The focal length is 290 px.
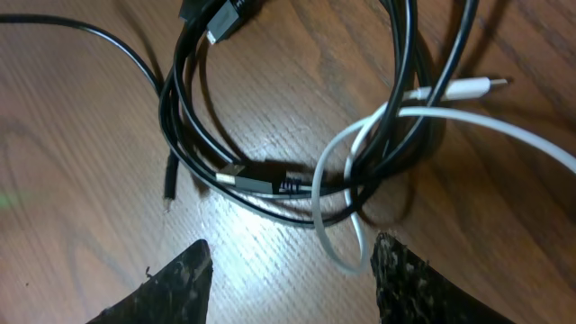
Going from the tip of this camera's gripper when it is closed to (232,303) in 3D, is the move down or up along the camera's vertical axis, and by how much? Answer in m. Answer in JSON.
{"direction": "down", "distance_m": 0.051}

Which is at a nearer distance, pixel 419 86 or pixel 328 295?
pixel 419 86

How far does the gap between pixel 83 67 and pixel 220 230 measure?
0.150 metres

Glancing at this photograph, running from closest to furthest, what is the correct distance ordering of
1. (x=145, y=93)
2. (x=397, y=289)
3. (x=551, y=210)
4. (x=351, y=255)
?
1. (x=397, y=289)
2. (x=551, y=210)
3. (x=351, y=255)
4. (x=145, y=93)

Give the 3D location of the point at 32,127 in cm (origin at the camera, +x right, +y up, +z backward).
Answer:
(-20.1, 2.7, -23.0)

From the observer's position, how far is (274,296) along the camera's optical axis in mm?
163

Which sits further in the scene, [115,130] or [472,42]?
[115,130]

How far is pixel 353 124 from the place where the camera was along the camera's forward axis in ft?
0.441

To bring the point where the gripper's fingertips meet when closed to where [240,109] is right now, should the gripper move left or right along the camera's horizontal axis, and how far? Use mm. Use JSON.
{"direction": "left", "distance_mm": 24}

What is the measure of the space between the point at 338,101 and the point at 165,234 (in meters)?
0.138

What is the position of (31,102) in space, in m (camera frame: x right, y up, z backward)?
(-0.199, 0.046, -0.227)

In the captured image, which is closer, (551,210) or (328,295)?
(551,210)

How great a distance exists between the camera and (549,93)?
0.109 m

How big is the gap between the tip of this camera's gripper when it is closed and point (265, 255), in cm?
7.1

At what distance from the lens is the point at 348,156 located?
0.131 m

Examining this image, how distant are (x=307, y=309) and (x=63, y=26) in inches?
9.76

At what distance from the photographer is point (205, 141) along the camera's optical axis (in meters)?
0.168

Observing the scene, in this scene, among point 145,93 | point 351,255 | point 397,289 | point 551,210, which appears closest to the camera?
point 397,289

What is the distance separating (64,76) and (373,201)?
229mm

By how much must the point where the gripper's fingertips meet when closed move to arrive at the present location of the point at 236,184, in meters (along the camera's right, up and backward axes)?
(-0.024, 0.023, -0.048)

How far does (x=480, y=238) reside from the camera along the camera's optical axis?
12.2cm

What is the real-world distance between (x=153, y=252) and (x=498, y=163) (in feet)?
0.656

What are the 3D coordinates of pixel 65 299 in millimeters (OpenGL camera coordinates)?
(-181, -114, -238)

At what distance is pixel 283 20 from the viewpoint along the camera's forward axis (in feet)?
0.475

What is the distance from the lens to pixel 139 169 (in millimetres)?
191

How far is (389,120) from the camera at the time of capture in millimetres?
117

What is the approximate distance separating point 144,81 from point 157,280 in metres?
0.150
